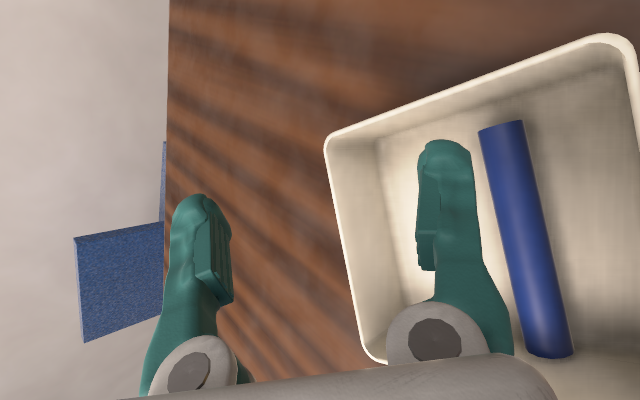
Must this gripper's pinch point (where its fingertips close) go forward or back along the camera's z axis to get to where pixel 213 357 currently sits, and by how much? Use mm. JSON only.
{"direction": "back", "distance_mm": 53}

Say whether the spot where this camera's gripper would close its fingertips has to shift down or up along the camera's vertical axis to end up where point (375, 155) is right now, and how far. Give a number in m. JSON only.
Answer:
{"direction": "up", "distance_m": 0.026}

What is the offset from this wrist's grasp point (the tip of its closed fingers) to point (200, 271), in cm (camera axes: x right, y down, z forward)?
(-3.3, 2.4, -3.0)

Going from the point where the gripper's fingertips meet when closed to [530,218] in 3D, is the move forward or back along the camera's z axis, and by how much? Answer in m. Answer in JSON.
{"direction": "forward", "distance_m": 0.027}

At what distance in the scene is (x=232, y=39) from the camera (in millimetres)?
324

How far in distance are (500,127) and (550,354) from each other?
0.349 feet

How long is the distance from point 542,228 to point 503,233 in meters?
0.016

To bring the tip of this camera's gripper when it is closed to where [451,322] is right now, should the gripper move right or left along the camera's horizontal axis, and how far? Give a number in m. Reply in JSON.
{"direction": "right", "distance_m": 0.026}

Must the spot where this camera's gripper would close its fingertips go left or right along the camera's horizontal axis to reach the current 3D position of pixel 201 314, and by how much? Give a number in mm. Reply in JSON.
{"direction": "left", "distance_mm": 30}

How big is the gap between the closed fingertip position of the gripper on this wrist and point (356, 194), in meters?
0.080

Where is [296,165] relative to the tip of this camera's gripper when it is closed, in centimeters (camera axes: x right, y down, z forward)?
(-1.9, -2.7, 16.4)

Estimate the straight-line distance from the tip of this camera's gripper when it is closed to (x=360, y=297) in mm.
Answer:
93

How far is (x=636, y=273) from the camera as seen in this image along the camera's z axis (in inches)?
5.56

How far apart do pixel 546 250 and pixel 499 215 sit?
0.080ft

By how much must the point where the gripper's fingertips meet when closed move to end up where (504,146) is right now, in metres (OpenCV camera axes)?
(0.086, -0.021, 0.028)

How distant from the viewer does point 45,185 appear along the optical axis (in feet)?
4.058

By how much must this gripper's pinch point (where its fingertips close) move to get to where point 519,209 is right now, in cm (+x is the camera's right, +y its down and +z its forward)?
(9.2, 0.8, 2.8)

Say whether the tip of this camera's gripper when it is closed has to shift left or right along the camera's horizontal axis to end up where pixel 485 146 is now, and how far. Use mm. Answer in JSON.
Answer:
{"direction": "right", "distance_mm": 81}

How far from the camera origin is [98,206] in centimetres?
139.8

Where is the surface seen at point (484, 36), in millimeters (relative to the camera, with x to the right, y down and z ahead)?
(85, -85, 171)
